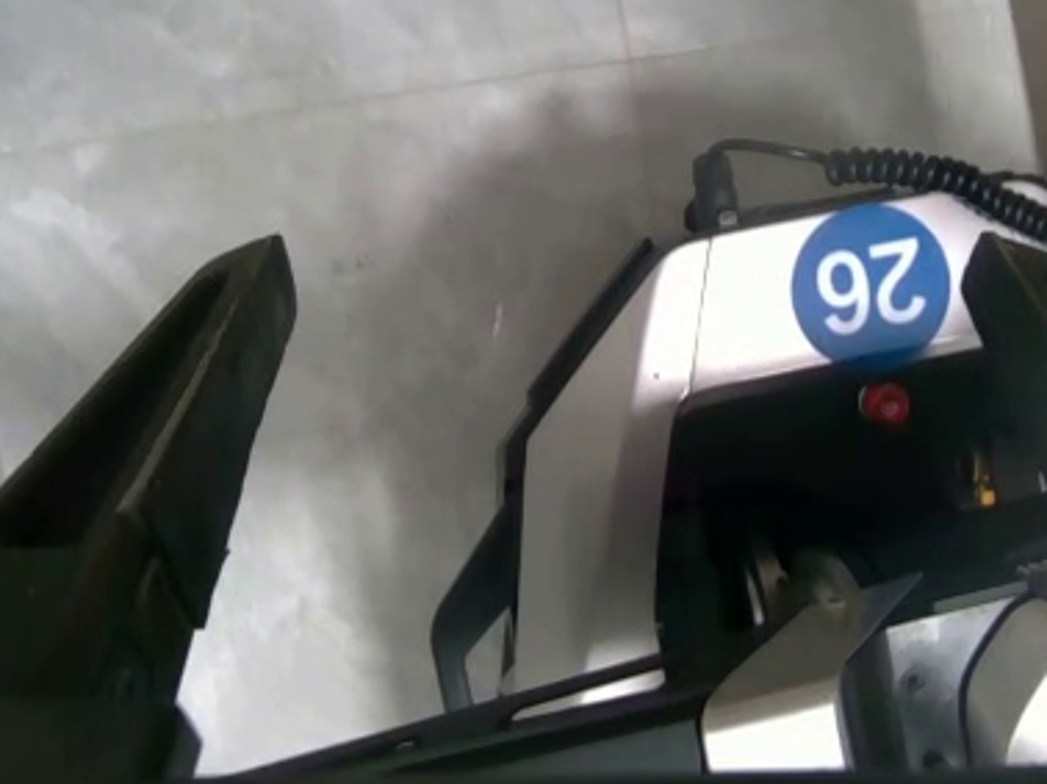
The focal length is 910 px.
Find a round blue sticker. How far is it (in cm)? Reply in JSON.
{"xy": [868, 272], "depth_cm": 52.9}
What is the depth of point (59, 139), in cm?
69.8
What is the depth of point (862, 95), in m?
0.771
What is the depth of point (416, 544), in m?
0.766
